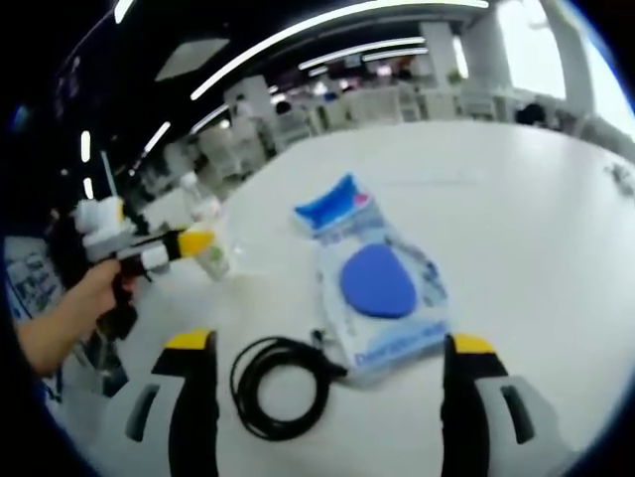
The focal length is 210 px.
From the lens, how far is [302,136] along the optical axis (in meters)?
2.64

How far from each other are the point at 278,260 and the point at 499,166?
510 millimetres

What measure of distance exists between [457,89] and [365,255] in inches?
122.40

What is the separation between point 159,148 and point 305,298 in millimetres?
5704

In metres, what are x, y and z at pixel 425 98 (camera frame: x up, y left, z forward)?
(1.910, -1.302, 2.104)

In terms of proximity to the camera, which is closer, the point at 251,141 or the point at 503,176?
the point at 503,176

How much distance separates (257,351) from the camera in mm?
212

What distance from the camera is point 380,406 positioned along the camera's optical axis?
13.5 centimetres

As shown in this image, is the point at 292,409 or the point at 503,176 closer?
the point at 292,409

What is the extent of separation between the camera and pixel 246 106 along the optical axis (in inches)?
106.76

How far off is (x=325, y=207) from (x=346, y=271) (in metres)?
0.15

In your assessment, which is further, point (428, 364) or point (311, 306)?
point (311, 306)

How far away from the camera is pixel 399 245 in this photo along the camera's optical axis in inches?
10.14

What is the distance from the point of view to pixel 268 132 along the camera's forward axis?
9.962 feet

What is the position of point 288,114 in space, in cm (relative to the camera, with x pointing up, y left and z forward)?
(172.0, 52.4, 243.5)

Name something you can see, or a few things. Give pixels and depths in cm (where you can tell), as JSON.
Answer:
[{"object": "cup", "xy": [212, 260], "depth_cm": 26.6}, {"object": "tissue pack", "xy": [331, 205], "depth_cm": 36.7}, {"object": "coiled black cable", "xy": [278, 383]}, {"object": "bottle", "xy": [202, 206], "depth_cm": 31.2}, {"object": "white round table", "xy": [516, 198]}, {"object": "wipes pack", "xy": [382, 293], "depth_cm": 21.1}]

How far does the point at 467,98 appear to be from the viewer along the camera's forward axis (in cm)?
183.6

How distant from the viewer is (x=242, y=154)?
2.73 meters
